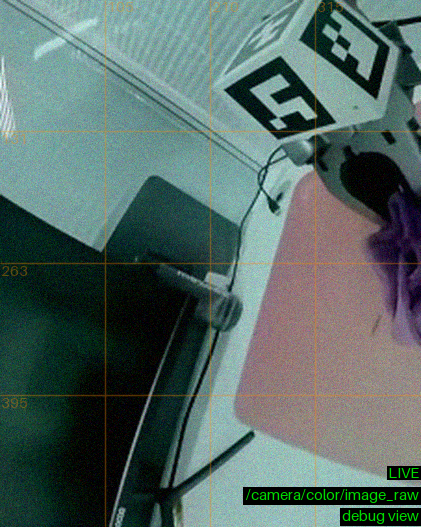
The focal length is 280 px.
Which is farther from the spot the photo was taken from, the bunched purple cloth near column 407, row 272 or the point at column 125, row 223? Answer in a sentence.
My answer is the point at column 125, row 223.
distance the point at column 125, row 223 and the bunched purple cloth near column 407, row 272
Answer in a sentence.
I get 481 millimeters.
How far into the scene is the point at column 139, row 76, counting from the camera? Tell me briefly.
About 648 millimeters.
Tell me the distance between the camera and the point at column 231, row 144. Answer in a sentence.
The depth is 724 millimeters.
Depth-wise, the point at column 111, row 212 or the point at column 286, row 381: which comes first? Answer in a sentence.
The point at column 286, row 381 is closer to the camera.
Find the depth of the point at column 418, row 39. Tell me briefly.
Close to 307 millimeters.
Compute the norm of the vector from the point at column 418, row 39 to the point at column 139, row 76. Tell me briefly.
Best guess: 656 millimeters.
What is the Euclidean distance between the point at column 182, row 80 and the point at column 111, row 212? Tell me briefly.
~373 millimeters
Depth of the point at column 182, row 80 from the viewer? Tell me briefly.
Roughly 636 millimeters.
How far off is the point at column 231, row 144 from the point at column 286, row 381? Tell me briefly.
620 millimeters or so.
